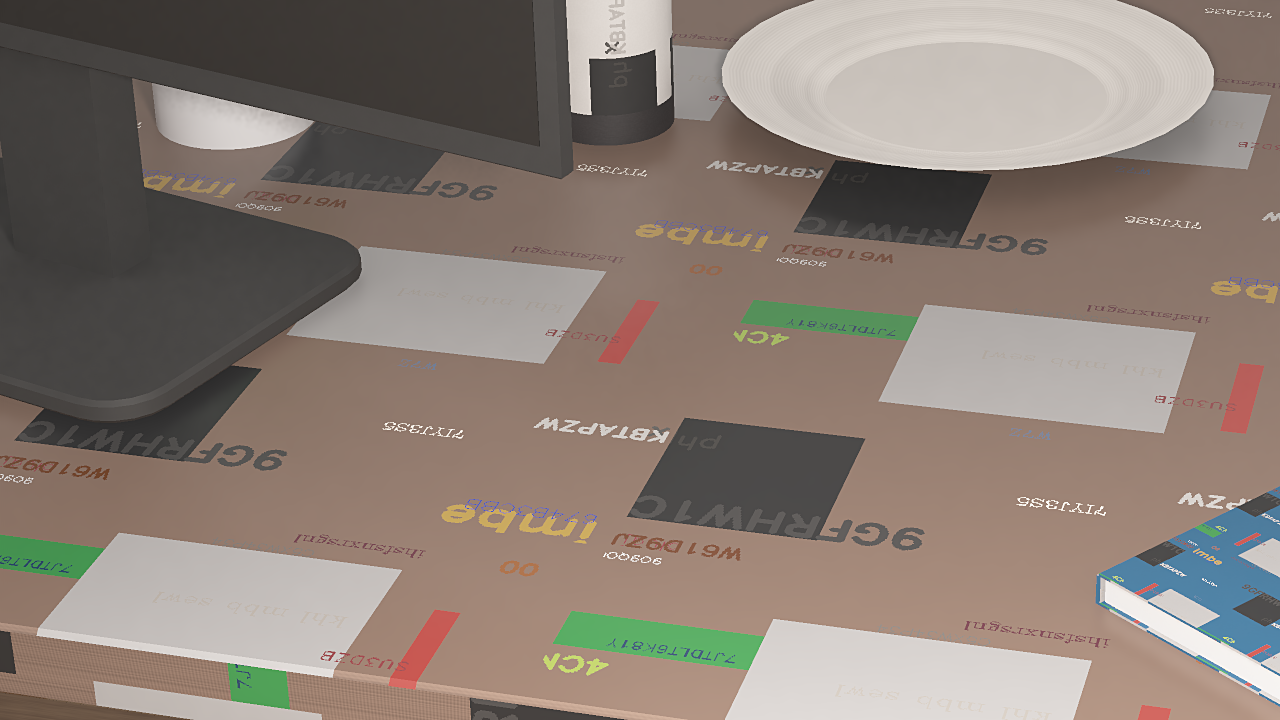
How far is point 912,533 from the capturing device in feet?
3.85

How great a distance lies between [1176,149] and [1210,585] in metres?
0.40

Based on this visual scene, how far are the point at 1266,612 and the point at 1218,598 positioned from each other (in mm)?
18

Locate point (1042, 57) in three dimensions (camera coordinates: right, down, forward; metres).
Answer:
(0.193, -0.145, 1.555)

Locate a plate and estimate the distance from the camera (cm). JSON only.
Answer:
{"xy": [968, 80], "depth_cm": 153.3}

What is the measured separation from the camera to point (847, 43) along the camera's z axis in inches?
61.70

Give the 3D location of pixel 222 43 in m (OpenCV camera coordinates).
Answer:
(-0.162, -0.123, 1.255)

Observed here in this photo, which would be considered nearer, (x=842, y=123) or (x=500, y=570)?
(x=500, y=570)

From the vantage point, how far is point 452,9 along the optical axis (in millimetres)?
1185

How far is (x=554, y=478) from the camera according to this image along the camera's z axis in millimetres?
1218

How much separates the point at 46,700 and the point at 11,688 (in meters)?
1.13

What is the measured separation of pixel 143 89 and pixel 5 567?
0.44 metres

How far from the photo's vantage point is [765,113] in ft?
4.85

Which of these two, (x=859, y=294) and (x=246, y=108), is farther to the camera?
(x=246, y=108)

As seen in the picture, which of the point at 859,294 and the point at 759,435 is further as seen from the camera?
the point at 859,294

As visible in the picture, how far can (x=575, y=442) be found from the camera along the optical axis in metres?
1.24

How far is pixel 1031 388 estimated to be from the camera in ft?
4.16

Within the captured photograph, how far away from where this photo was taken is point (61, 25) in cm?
129.9
